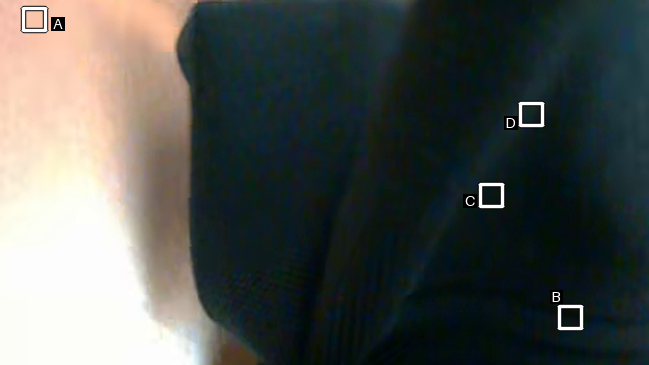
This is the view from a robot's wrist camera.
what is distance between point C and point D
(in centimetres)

2.7 cm

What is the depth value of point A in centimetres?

13.6 cm

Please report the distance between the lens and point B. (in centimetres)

15.6 cm

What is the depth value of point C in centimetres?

15.1 cm

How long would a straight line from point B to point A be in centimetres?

18.3 cm

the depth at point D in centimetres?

15.0 cm

